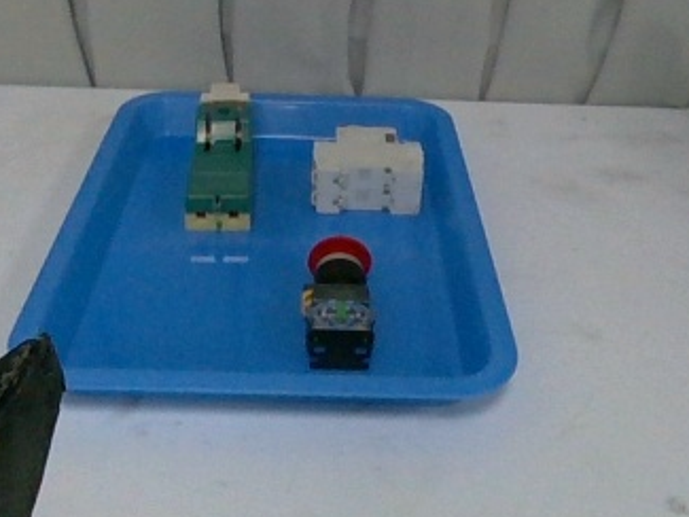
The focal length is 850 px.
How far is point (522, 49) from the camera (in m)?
0.72
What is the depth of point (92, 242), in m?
0.53
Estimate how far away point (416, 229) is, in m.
0.58
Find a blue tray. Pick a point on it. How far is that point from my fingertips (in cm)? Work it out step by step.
Where the fingertips would meet: at (387, 347), depth: about 10.2 cm
Blue tray: at (155, 306), depth: about 50.8 cm
Ahead = object depth - fingertip depth = 50.8 - 10.2 = 40.6 cm
Right of the fingertips: about -10.3 cm
Down from the fingertips: about 6.1 cm
Distance = sqrt(ahead^2 + right^2 + down^2) = sqrt(40.6^2 + (-10.3)^2 + 6.1^2) = 42.3 cm
